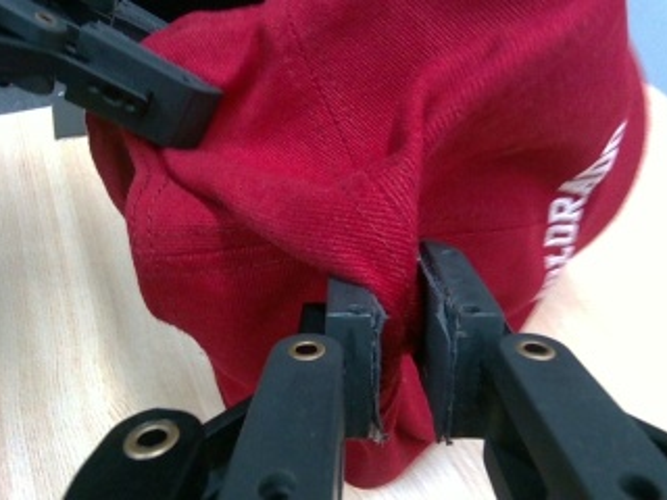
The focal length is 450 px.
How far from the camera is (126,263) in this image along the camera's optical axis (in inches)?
10.26

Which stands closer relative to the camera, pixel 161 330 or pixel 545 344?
pixel 545 344

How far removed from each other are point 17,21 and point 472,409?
13.4 centimetres

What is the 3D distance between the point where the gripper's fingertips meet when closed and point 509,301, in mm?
87

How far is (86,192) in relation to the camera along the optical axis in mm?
289

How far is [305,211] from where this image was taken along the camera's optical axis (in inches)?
3.57

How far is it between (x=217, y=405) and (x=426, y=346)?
156 mm

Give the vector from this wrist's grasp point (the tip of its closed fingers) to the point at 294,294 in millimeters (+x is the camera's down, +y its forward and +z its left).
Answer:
(5, 9, 24)

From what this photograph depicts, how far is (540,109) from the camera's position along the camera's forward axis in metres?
0.110

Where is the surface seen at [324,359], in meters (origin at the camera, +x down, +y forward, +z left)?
(0.016, 0.068, 0.001)

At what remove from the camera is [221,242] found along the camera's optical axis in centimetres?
10.8

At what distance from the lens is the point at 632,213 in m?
0.332

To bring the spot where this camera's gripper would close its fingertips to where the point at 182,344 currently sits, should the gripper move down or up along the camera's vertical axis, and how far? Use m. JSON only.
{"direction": "down", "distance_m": 0.042}

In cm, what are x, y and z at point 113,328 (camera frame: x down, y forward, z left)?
(4.0, 23.7, 11.2)

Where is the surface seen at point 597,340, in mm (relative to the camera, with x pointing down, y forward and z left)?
(54, 262, -157)

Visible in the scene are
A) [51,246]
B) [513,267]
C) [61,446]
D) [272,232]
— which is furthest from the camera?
[51,246]

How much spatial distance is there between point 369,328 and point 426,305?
1.9cm

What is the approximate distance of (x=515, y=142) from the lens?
115mm

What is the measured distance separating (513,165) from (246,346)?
9.2 centimetres

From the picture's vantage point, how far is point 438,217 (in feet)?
0.422

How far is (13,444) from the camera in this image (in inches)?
7.87

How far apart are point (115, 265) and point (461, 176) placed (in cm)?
21.1

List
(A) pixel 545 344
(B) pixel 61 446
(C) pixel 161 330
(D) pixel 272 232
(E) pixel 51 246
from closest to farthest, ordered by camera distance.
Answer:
(A) pixel 545 344
(D) pixel 272 232
(B) pixel 61 446
(C) pixel 161 330
(E) pixel 51 246

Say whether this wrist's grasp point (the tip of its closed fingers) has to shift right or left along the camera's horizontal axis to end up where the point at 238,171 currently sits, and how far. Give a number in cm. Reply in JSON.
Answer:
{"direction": "left", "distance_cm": 3.6}

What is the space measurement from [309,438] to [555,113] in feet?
0.325

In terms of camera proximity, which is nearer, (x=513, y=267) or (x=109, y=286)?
(x=513, y=267)
